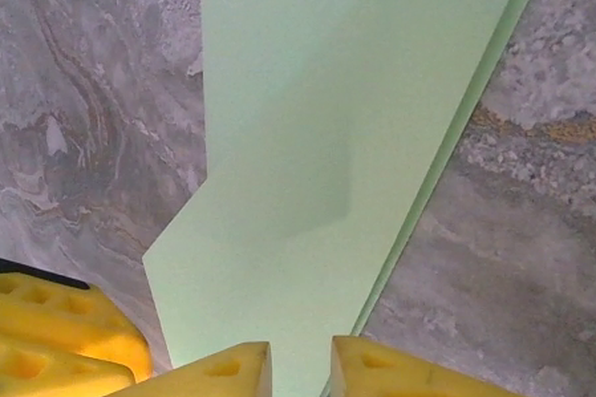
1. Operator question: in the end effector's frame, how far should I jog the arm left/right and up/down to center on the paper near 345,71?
right by 1.0 cm and up by 4.3 cm
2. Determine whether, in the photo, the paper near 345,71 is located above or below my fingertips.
above
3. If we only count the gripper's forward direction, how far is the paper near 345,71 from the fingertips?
about 4.2 cm
